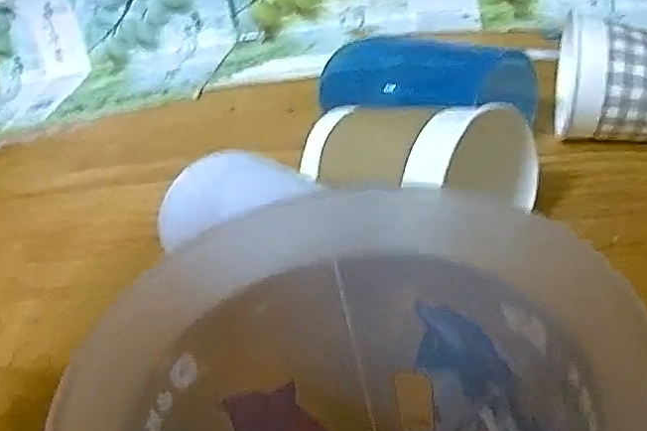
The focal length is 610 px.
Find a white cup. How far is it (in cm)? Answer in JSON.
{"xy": [467, 150], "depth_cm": 21.0}
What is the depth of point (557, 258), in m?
0.093
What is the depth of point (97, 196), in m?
0.346
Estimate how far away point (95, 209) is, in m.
0.336
